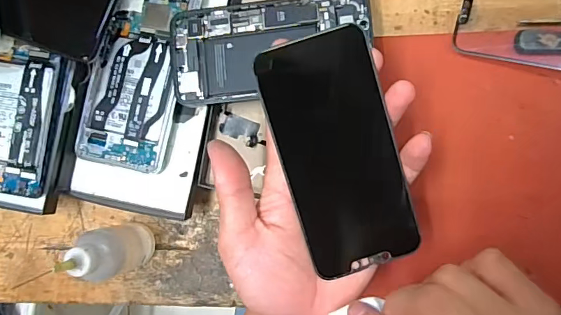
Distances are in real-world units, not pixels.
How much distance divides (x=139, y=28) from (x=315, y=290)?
238 mm

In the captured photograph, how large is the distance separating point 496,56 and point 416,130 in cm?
8.1

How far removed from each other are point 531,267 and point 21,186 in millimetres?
386

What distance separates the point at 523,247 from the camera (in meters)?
0.320

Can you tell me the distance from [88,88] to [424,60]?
262mm

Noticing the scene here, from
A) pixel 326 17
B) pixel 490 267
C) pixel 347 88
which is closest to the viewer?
pixel 490 267

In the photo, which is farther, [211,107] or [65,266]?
[211,107]

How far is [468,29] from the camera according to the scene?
0.335 m

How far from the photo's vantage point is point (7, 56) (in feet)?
1.112

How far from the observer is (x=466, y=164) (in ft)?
1.074

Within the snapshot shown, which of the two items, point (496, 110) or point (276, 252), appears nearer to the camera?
point (276, 252)

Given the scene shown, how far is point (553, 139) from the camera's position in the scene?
1.056ft

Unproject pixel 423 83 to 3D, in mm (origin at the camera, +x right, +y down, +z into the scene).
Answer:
(108, -56, 330)

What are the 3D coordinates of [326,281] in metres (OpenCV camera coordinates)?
(0.029, 0.077, 0.270)

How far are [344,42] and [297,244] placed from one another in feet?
0.400

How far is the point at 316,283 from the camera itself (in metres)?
0.269

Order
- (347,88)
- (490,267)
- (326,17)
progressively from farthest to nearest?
(326,17) > (347,88) > (490,267)

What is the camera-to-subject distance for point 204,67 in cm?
32.2

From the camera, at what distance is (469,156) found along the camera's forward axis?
12.86 inches

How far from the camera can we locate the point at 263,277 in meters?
0.256

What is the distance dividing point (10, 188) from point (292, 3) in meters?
0.256

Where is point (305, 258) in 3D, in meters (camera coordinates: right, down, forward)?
(0.015, 0.062, 0.265)

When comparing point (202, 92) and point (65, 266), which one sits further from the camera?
point (202, 92)
